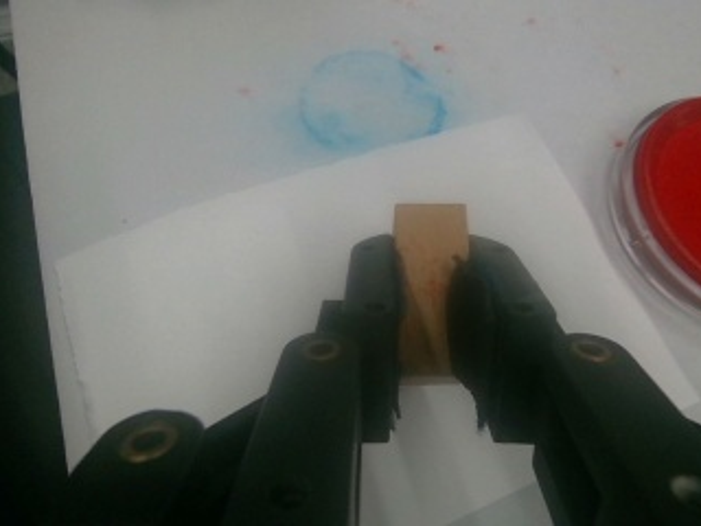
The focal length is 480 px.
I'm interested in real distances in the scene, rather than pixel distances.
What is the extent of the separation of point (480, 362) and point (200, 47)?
14.5cm

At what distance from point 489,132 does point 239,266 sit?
0.092m

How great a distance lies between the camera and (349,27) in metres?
0.173

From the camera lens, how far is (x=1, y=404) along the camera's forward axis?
12.3 cm

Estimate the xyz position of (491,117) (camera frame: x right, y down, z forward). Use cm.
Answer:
(4.9, -5.0, 15.9)

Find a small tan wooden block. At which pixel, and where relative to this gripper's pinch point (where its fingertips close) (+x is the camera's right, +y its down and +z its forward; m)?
(430, 281), offset (-0.001, -0.003, -0.013)

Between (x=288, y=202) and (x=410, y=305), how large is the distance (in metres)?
0.062

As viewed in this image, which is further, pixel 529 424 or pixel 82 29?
pixel 82 29

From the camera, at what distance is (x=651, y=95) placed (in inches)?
6.52

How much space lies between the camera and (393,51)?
16.9 centimetres

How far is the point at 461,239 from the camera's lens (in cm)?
10.1

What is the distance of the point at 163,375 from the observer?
125 mm

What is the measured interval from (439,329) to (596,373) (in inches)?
1.41

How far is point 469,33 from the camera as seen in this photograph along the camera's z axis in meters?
0.174

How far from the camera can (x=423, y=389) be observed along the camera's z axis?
0.124 metres

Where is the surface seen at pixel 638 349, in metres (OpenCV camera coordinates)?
(0.082, 0.025, 0.129)

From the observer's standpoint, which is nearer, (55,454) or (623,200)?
(55,454)

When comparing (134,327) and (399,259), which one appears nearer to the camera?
(399,259)
